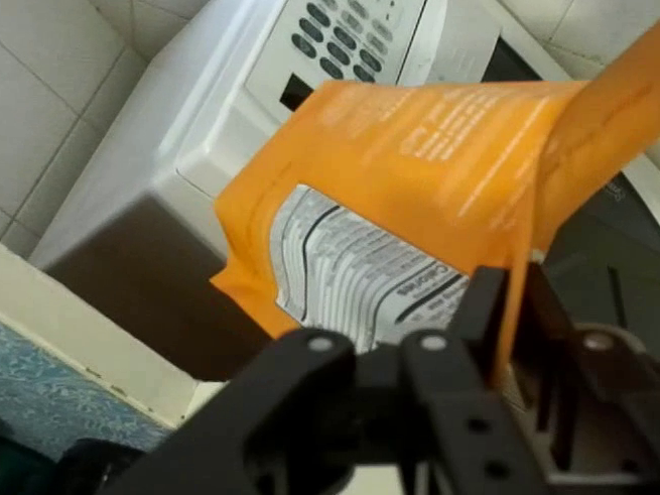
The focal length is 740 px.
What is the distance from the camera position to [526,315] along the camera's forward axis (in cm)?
14.8

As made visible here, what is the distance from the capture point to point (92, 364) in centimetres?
27.7

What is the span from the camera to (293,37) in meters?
0.364

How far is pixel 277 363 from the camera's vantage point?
11.9 cm

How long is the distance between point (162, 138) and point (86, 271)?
11.3 cm

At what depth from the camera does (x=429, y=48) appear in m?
0.402

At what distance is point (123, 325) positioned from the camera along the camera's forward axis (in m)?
0.492

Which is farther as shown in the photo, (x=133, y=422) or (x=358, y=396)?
(x=133, y=422)

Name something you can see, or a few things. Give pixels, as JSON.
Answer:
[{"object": "sachet", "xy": [416, 182]}]

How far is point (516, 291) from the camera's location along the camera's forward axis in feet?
0.504

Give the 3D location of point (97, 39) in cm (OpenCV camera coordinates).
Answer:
(-19.9, -17.8, 64.1)

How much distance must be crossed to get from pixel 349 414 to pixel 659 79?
10.8cm

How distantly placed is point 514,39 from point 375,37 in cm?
12.9

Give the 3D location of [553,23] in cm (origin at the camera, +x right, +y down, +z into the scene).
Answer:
(15.7, -15.7, 50.9)

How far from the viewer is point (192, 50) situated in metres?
0.484

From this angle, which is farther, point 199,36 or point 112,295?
point 199,36

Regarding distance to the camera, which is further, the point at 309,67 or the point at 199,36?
the point at 199,36

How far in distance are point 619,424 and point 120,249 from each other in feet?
1.117
